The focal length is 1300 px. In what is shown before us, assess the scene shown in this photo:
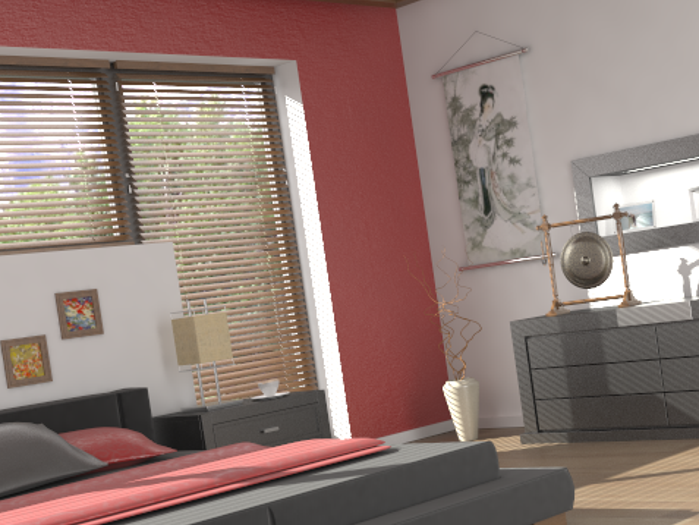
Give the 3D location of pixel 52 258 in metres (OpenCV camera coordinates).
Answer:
(-1.26, -0.01, 5.75)

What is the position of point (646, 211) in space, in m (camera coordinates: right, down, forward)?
(1.51, -0.26, 6.50)

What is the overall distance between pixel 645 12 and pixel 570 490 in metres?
3.02

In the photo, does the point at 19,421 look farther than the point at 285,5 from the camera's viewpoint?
No

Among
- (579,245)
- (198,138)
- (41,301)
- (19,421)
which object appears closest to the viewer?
(19,421)

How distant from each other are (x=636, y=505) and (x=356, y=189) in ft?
10.7

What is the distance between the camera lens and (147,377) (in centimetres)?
599

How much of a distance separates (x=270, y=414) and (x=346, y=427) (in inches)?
43.8

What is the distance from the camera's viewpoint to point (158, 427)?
586cm

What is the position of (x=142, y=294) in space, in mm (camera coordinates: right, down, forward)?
(-926, 147, 6030)

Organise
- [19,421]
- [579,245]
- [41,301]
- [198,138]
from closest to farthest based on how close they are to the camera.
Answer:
[19,421] → [41,301] → [579,245] → [198,138]

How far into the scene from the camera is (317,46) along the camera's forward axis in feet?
23.2

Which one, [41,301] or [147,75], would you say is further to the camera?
[147,75]

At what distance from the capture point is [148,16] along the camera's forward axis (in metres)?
6.36

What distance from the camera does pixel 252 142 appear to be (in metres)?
7.00

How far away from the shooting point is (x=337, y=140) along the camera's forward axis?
7.08 metres

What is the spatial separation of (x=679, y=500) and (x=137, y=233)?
3189mm

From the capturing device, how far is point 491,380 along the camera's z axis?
719 cm

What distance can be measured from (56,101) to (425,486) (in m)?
3.14

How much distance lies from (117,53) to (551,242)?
235 centimetres

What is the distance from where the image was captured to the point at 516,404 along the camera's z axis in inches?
278

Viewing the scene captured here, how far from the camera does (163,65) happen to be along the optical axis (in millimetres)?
6577
